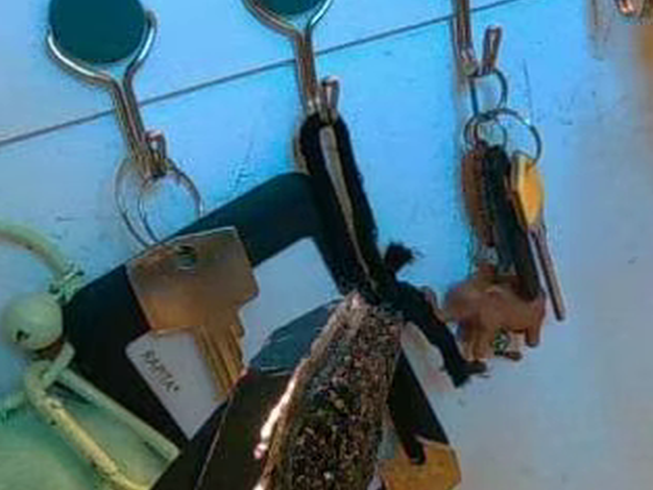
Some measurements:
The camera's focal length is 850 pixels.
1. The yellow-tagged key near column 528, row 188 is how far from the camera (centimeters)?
The yellow-tagged key near column 528, row 188 sits about 21.8 centimeters away.
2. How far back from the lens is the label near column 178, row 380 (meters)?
Maybe 0.214 meters.
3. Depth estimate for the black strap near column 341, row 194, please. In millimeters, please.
Depth: 210 millimeters.
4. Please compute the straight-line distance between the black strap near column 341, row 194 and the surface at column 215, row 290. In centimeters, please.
Around 3.7 centimeters.
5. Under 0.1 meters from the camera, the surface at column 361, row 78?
no
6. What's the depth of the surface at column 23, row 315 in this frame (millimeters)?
About 195 millimeters from the camera.
